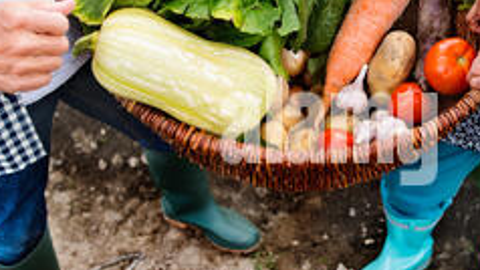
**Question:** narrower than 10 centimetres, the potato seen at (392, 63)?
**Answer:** Yes.

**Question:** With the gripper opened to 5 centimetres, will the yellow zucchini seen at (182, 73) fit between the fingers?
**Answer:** No.

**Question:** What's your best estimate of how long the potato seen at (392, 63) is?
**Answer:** About 8.9 centimetres.

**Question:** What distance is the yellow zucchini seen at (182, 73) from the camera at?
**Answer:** 81.9 centimetres or so.

